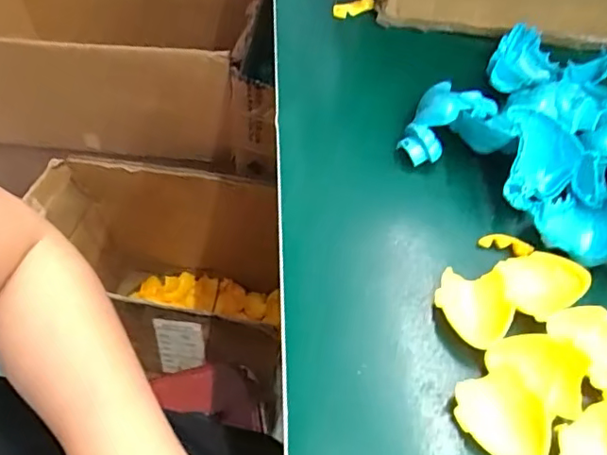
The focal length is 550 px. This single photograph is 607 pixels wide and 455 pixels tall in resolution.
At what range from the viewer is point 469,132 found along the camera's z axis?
0.347 metres

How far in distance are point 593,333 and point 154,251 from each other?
0.866 meters

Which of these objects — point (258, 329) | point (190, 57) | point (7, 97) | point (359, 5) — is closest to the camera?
point (359, 5)

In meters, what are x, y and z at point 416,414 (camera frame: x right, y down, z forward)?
(0.056, 0.093, 0.274)

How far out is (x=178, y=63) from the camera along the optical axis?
2.733 feet

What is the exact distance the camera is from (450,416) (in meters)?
0.271

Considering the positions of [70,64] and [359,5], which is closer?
[359,5]

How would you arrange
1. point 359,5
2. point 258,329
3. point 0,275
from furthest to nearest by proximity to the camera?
point 258,329
point 359,5
point 0,275

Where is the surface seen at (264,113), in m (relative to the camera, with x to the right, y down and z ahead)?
(-0.056, -0.160, 0.764)

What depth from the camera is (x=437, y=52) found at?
45.8 centimetres

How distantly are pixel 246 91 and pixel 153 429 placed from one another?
1.826ft

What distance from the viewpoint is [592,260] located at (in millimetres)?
308

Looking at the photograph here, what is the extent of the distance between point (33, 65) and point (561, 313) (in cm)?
91.0

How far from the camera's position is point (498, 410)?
26.1 centimetres

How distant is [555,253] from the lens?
31.4 centimetres

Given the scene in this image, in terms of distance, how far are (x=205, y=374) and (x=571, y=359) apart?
407 mm

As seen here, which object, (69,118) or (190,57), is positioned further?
(69,118)

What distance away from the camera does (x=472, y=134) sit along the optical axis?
34.5cm

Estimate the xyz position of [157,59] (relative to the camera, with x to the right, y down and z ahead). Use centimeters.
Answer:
(-22.8, -26.0, 83.8)

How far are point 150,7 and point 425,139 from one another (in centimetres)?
121.4

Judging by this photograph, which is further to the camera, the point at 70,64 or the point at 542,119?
the point at 70,64

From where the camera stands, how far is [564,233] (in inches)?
13.09

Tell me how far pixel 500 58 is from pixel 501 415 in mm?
243
